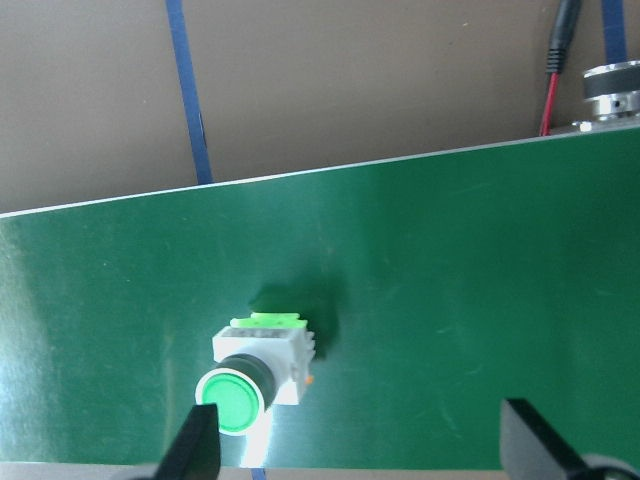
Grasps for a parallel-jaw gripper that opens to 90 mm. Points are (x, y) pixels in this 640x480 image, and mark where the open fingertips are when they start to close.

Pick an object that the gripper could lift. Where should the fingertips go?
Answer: [[204, 364], [328, 363]]

